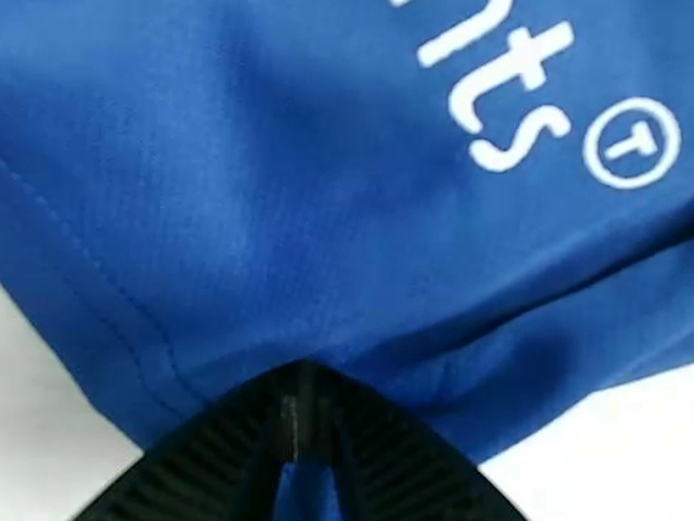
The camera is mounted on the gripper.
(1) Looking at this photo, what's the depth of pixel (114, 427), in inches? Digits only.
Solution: 4.4
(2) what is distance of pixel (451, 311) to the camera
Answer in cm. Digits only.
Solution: 12.3
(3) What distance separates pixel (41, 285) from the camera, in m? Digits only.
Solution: 0.104
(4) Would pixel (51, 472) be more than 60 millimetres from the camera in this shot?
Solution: yes
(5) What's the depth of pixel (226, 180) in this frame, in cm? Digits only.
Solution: 10.7
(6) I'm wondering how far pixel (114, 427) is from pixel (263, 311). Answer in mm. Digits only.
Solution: 34
